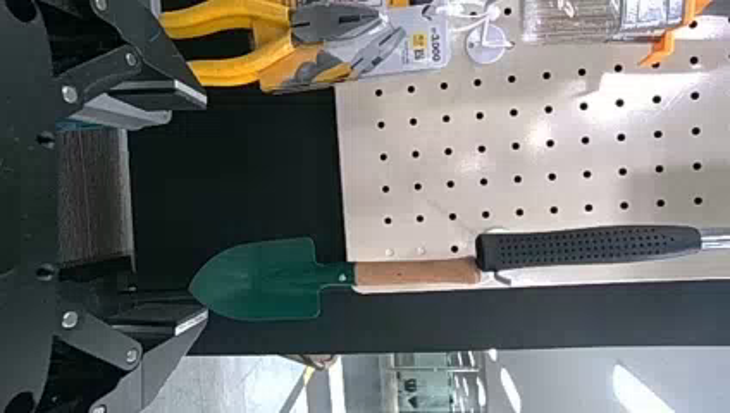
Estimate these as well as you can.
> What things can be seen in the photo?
Pliers, a hand trowel, a black tool handle, a pegboard, gripper jaws
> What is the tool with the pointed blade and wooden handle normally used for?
Digging soil and planting
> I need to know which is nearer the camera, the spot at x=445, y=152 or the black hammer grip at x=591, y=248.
black hammer grip at x=591, y=248
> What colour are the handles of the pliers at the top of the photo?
The handles of the pliers are yellow.
